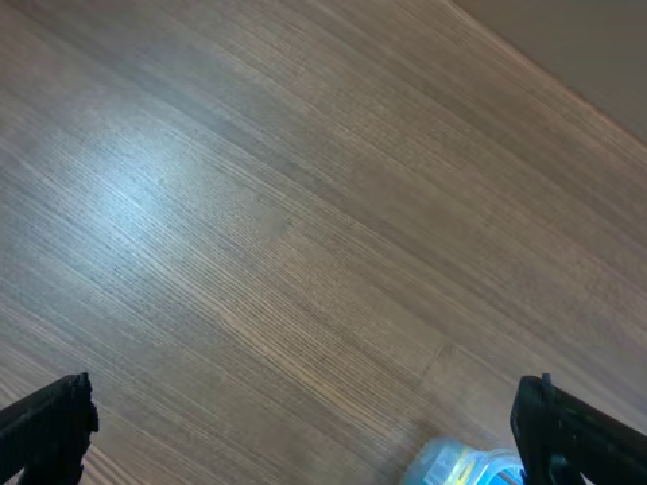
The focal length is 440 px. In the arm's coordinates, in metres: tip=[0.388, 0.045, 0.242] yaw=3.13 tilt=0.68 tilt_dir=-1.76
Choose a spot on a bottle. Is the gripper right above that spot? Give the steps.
Bottle: at (449, 464)
Going straight down, the gripper lands at: (257, 355)
Error right in the picture ≈ 0.155 m
Error up in the picture ≈ -0.083 m
Picture right, in the arm's axes = (cos(yaw), sin(yaw)) = (cos(3.13), sin(3.13)) = (-1.000, 0.012)
Picture up, in the arm's axes = (-sin(yaw), cos(yaw)) = (-0.012, -1.000)
Move = error right × picture right + error up × picture up = 0.155 × (-1.000, 0.012) + (-0.083) × (-0.012, -1.000) = (-0.154, 0.085) m
New position = tip + move = (0.388, 0.045) + (-0.154, 0.085) = (0.234, 0.130) m
Distance to move = √((-0.154)² + 0.085²) = 0.176 m
Lined up (within 0.02 m)? 0.176 ≥ 0.02, so no
